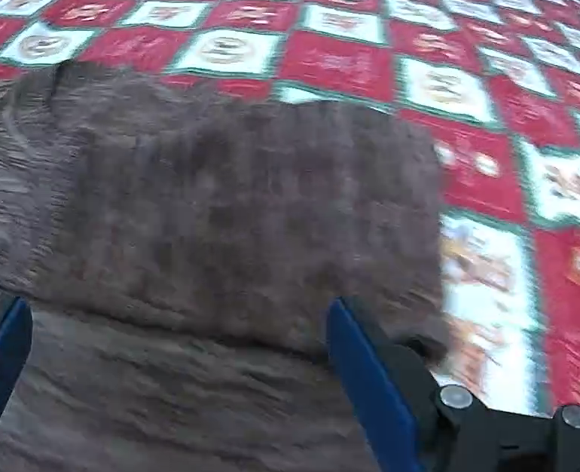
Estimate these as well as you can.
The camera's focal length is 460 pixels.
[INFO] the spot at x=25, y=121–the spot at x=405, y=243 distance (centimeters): 24.0
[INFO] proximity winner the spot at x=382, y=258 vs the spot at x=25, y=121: spot at x=382, y=258
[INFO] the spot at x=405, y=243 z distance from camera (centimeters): 22.6
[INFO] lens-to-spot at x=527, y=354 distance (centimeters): 20.2
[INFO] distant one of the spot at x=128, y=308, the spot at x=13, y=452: spot at x=128, y=308
